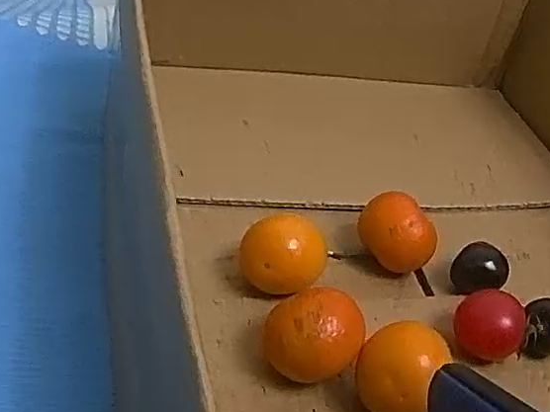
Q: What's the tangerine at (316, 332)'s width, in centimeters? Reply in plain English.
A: The tangerine at (316, 332) is approximately 4.2 centimeters in width.
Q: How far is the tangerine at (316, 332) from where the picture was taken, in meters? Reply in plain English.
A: Along the camera's viewing axis, the tangerine at (316, 332) is 0.273 meters out.
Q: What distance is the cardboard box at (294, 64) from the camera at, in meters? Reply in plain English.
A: The z-distance from the camera to the cardboard box at (294, 64) is 0.475 meters.
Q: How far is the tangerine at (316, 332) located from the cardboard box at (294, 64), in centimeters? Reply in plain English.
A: The segment joining the tangerine at (316, 332) and the cardboard box at (294, 64) has a length of 24.4 centimeters.
